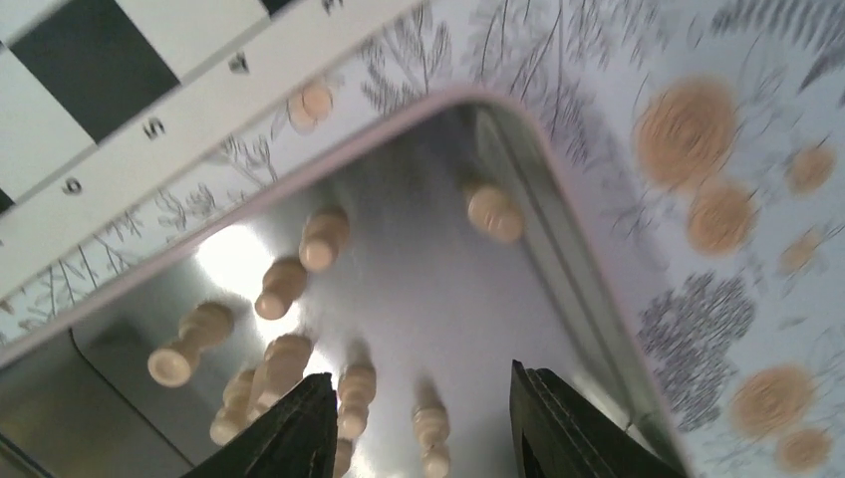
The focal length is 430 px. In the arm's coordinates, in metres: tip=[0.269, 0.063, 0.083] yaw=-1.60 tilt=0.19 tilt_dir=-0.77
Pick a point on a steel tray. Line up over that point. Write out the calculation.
Steel tray: at (419, 289)
Going straight down, the gripper lands at: (410, 272)
Error right in the image ≈ 0.003 m
Error up in the image ≈ -0.007 m
Image right, in the arm's axes = (cos(yaw), sin(yaw)) = (cos(-1.60), sin(-1.60)) = (-0.029, -1.000)
Image up, in the arm's axes = (-sin(yaw), cos(yaw)) = (1.000, -0.029)
Move = error right × image right + error up × image up = 0.003 × (-0.029, -1.000) + (-0.007) × (1.000, -0.029) = (-0.007, -0.003) m
Target = tip + move = (0.269, 0.063) + (-0.007, -0.003) = (0.262, 0.060) m
Distance to move = √((-0.007)² + (-0.003)²) = 0.008 m
Lined up before moving (within 0.02 m)? 0.008 < 0.02, so yes
